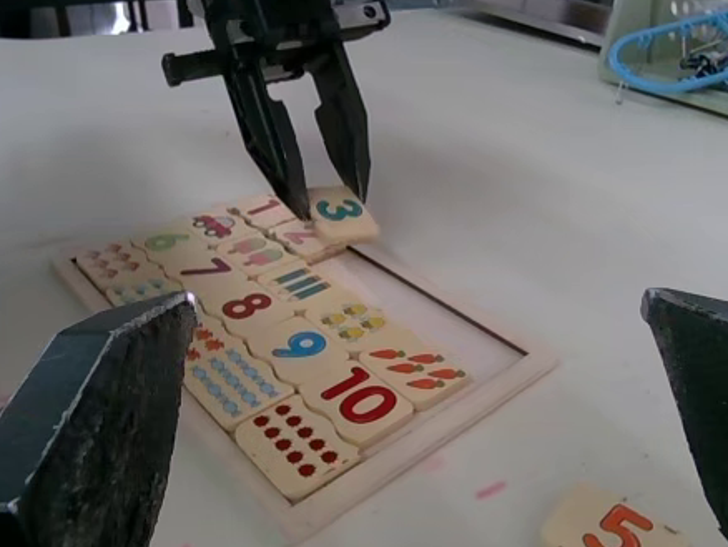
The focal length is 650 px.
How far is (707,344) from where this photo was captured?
0.085 metres

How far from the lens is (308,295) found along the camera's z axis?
0.281 metres

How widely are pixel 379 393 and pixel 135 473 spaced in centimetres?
15.7

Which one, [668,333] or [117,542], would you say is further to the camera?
[668,333]

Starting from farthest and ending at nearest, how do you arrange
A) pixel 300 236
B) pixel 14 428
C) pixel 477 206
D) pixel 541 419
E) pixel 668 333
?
1. pixel 477 206
2. pixel 300 236
3. pixel 541 419
4. pixel 668 333
5. pixel 14 428

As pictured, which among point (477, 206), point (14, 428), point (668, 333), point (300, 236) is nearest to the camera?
point (14, 428)

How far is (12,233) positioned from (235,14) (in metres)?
0.171

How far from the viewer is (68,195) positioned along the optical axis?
1.224ft

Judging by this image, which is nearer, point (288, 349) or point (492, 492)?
point (492, 492)

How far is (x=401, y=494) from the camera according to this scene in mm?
198

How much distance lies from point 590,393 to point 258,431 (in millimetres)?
121

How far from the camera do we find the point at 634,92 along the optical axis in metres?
0.564

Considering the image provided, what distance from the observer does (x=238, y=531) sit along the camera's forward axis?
18.4cm

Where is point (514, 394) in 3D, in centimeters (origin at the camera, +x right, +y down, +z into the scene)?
(5.4, 4.5, 23.6)

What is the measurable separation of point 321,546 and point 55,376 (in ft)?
0.437

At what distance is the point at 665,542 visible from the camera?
18.0cm

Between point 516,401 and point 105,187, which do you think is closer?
point 516,401

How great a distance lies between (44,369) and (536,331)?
0.227 meters

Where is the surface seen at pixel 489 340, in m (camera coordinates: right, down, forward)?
(0.050, 0.027, 0.262)

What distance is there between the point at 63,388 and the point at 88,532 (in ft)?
0.049

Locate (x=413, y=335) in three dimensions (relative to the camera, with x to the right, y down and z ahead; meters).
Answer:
(0.019, 0.025, 0.258)

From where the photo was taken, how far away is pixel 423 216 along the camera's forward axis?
1.158 feet

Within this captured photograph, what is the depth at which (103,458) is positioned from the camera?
0.069 m
